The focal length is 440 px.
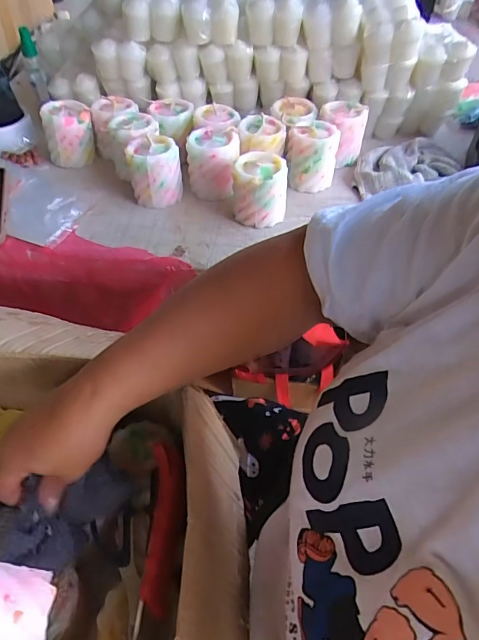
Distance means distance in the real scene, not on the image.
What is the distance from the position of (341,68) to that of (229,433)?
22.05 inches

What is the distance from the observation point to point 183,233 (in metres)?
0.565

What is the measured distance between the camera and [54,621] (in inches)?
13.27

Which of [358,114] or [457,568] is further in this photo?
[358,114]

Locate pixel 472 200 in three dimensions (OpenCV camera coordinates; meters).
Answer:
(0.131, -0.067, 0.247)

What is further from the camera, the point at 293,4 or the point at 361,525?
the point at 293,4

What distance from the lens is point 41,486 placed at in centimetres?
35.5

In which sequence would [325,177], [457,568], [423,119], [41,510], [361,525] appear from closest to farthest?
[457,568] → [361,525] → [41,510] → [325,177] → [423,119]

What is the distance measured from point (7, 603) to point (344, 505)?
0.551 feet

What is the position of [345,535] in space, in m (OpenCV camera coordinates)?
(0.057, 0.116, 0.237)

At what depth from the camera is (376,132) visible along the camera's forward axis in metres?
0.726

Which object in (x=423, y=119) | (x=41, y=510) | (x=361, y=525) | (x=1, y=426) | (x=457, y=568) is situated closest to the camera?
(x=457, y=568)

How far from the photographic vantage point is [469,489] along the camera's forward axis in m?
0.191

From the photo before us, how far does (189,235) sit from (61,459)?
326 mm

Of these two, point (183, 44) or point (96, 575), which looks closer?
point (96, 575)

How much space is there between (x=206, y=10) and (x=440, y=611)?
0.680 metres

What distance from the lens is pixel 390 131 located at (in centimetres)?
73.0

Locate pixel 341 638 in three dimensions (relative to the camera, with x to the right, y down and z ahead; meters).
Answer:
(0.047, 0.147, 0.205)

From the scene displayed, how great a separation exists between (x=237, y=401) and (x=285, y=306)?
34.9 cm

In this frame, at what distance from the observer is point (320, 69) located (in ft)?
2.093

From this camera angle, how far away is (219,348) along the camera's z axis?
341mm

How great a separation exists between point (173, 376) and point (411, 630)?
0.215 m

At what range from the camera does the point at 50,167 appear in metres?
0.661
